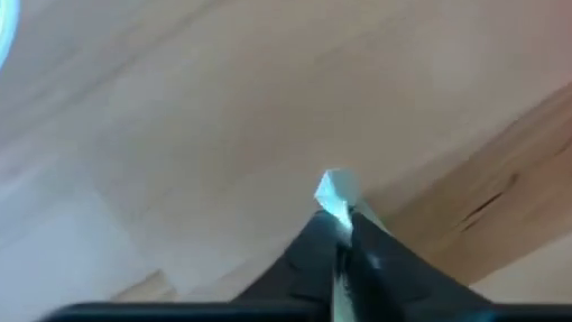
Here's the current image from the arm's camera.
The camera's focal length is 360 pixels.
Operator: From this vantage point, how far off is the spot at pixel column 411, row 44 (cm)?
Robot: 10 cm
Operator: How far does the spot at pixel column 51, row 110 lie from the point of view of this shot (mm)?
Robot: 102 mm
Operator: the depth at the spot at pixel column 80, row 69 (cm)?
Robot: 10 cm
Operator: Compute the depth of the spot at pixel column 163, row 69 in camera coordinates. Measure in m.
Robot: 0.10 m
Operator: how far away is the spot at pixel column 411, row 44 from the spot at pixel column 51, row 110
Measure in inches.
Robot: 4 in
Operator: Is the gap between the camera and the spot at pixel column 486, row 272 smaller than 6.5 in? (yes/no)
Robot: yes
